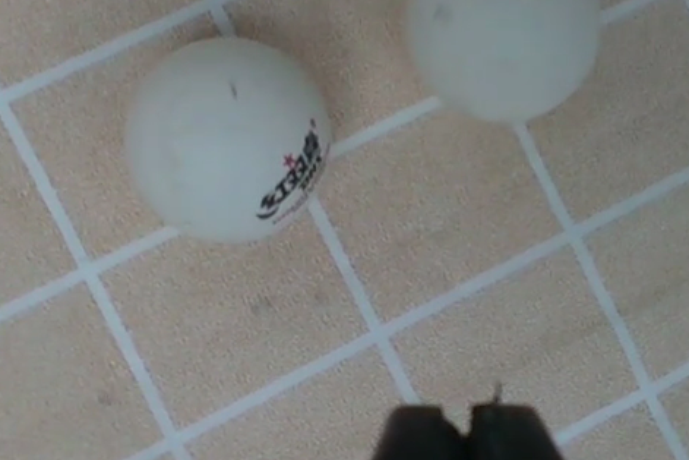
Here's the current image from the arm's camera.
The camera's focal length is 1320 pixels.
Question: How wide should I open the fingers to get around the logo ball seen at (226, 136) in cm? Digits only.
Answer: 3.7

